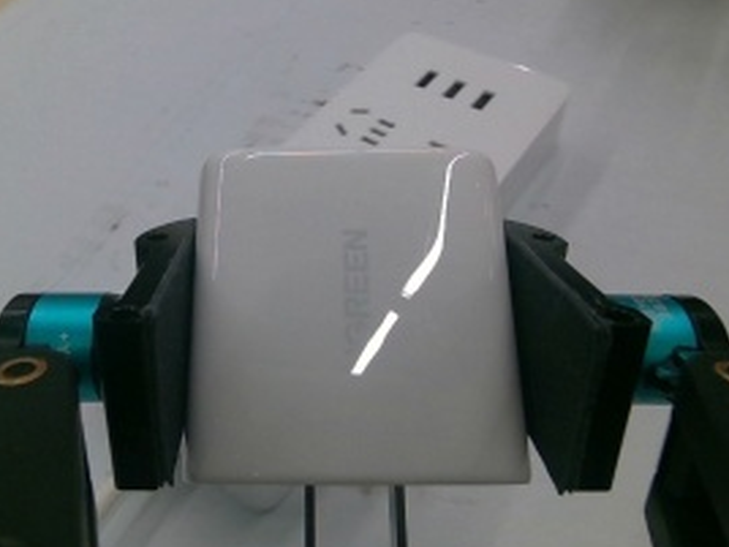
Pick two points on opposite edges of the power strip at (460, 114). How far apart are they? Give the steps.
True size ~ 9.3 cm
Edge pixels: (344, 89), (553, 135)
Size in the image = sqrt((553 - 344)**2 + (135 - 89)**2) = 214 px
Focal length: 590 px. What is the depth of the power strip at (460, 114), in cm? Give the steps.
Distance = focal length * true size / size in the image = 590 * 9.3 / 214 = 25.6 cm
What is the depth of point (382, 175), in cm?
8.1
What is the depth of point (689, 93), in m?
0.285
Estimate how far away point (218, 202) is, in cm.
8.2
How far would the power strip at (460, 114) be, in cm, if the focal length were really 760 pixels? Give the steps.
Distance = focal length * true size / size in the image = 760 * 9.3 / 214 = 33.0 cm
